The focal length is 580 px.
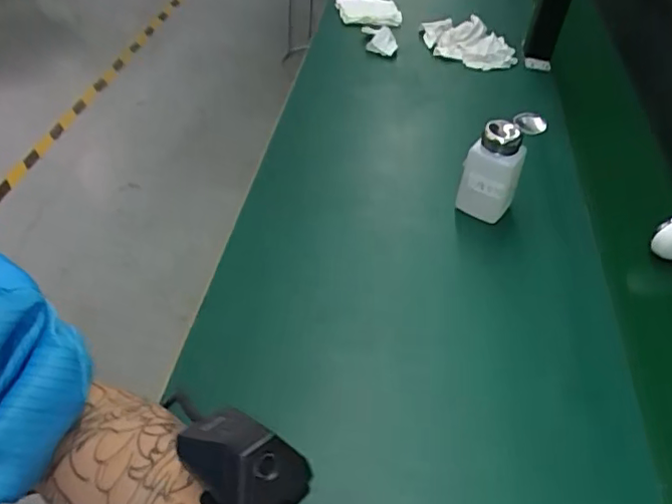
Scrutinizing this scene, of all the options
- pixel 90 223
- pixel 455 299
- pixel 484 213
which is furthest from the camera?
pixel 90 223

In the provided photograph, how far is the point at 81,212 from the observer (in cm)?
193.4

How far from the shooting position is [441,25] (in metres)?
0.94

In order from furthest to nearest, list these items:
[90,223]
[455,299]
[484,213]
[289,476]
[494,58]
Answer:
[90,223] → [494,58] → [484,213] → [455,299] → [289,476]

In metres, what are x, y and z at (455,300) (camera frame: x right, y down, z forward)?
(0.117, 0.048, 0.562)

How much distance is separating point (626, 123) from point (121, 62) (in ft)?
6.96

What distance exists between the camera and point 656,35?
0.97m

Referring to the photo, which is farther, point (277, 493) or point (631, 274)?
point (631, 274)

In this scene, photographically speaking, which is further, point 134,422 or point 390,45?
point 390,45

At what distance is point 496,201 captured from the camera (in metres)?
0.61

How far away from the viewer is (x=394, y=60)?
930 mm

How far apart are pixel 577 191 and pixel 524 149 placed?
8.2 cm

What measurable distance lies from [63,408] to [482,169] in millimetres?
438

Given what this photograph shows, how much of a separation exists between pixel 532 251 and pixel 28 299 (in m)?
0.48

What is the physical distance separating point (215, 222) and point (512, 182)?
4.564 ft

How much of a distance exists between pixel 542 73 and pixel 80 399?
0.83m

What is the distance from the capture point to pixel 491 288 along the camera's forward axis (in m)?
0.59

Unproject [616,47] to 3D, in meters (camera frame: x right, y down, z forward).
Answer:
(0.448, -0.327, 0.900)

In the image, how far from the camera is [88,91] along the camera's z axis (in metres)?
2.29

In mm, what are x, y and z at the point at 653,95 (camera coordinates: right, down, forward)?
(567, -279, 1000)

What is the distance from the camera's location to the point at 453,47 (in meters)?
0.89

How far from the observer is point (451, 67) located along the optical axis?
94.5cm
